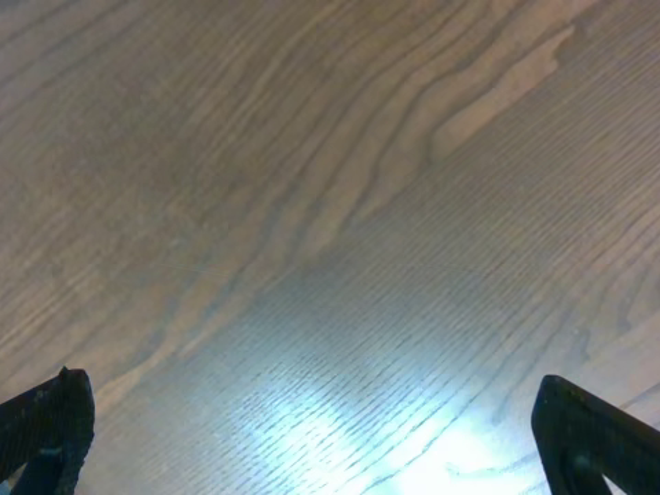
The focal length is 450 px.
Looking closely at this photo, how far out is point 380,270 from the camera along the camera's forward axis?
0.309 metres

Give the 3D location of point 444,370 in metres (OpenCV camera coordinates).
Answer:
(0.081, 0.088, 0.321)

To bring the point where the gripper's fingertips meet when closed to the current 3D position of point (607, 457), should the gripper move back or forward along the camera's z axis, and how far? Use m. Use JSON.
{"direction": "back", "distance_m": 0.020}

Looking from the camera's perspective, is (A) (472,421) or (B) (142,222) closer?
(B) (142,222)

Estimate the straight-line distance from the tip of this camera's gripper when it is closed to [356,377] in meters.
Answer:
0.233

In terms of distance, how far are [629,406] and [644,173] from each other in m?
0.167

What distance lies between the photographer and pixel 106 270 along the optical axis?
0.301 meters

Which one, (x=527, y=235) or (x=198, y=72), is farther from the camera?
(x=527, y=235)

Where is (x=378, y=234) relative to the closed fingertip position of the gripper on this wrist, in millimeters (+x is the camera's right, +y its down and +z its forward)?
(37, -43, 211)

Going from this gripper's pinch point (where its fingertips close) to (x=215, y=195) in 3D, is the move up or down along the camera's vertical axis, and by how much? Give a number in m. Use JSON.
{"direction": "up", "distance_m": 0.069}

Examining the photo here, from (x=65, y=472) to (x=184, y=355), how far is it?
9.31 inches

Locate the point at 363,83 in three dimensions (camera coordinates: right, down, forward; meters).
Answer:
(0.022, -0.108, 0.292)

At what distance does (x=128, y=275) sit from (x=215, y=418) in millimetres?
120

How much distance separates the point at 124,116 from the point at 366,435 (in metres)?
0.279

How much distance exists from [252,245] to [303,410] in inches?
4.91

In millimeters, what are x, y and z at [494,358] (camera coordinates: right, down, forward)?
(117, 79, 322)

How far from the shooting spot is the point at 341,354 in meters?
0.316

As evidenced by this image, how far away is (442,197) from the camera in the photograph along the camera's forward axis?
0.999 feet

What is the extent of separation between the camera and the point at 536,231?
1.020 feet

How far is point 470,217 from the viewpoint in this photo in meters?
0.307

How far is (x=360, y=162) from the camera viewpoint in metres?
0.299

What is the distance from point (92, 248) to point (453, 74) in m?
0.269

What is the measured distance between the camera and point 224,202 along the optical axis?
299mm

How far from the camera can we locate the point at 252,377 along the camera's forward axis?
31.6 cm
